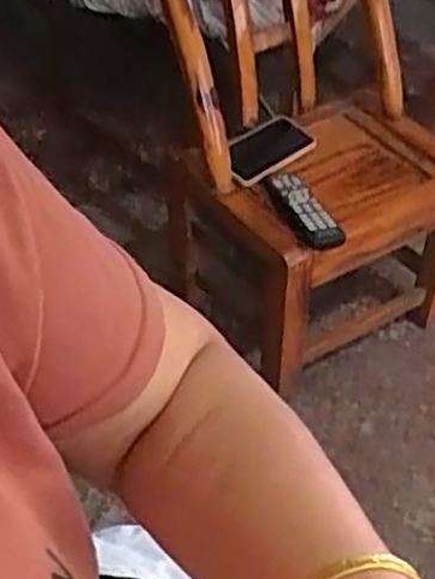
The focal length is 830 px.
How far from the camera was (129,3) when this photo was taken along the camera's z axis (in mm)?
1503

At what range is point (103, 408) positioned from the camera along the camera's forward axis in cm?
34.1

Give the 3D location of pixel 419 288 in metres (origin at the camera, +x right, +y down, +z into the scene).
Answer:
(0.353, -0.002, 1.416)

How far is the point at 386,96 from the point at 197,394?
102.5 cm

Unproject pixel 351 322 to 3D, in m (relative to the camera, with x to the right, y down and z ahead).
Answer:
(0.236, 0.058, 1.438)

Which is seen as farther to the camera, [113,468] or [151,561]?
[151,561]

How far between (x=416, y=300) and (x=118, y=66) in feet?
2.27

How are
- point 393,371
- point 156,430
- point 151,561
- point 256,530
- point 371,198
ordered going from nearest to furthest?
point 256,530, point 156,430, point 151,561, point 371,198, point 393,371

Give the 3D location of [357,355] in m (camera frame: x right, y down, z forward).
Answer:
(0.238, 0.113, 1.381)

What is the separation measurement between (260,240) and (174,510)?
822 millimetres

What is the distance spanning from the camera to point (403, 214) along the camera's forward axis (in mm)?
1168

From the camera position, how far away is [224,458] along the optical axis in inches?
13.23

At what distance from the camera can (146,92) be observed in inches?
62.16

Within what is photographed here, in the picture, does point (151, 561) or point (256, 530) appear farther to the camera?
point (151, 561)

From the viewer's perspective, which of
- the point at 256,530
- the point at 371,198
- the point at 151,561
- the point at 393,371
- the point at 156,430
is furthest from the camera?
the point at 393,371

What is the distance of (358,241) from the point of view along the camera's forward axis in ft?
3.66

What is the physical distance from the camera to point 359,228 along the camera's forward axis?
3.874 feet

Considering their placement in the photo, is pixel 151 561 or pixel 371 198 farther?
pixel 371 198

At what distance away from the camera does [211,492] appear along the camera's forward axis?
1.108ft

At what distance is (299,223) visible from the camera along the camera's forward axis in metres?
1.14

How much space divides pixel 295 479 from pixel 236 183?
2.919 ft

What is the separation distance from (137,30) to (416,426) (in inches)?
33.08

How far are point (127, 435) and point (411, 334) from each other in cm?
109.9
